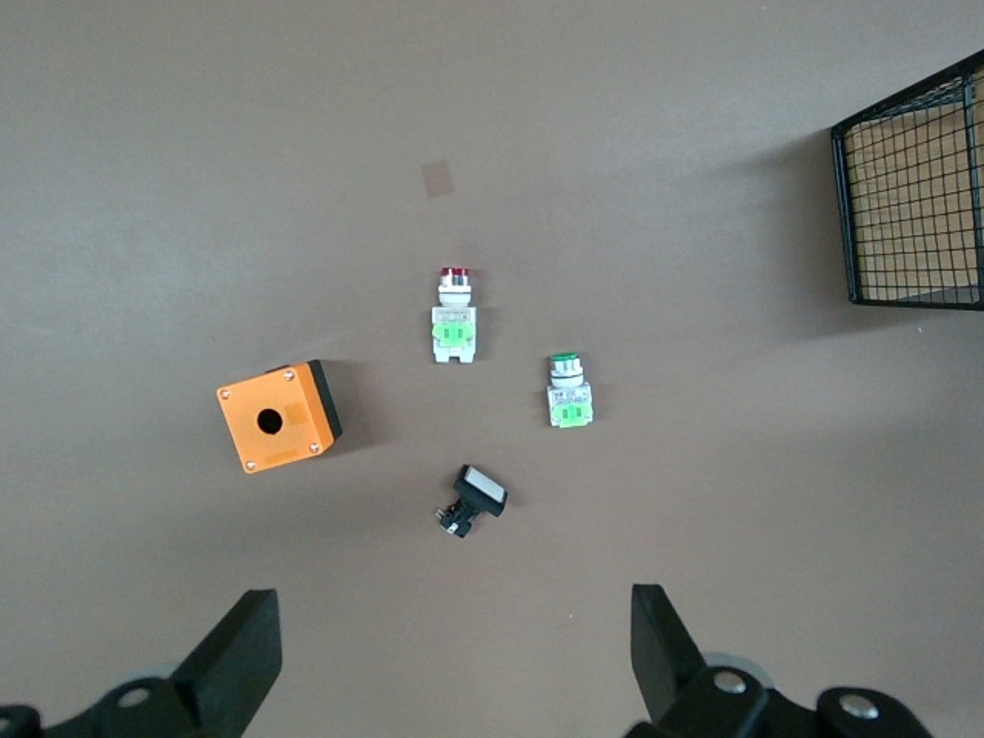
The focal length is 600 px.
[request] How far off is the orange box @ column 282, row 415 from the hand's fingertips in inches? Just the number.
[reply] 14.5
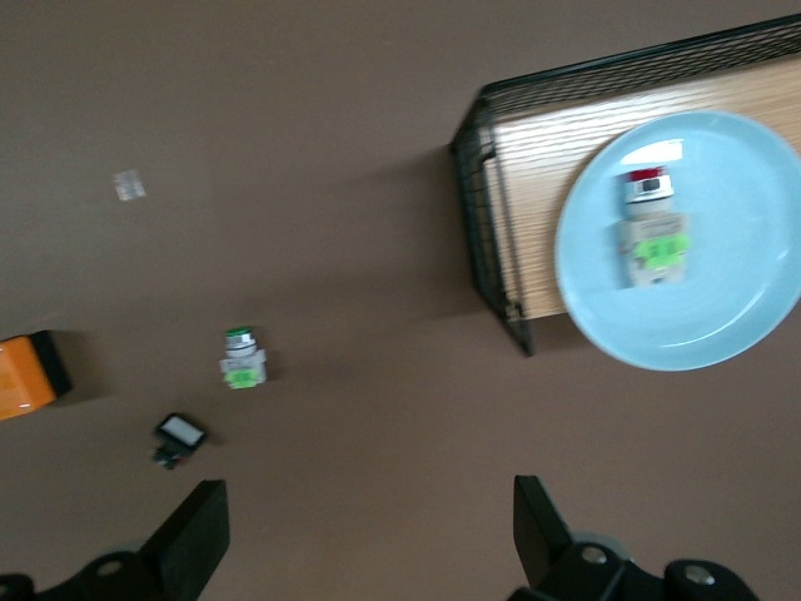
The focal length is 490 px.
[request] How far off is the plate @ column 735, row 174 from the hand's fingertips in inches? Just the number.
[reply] 13.8
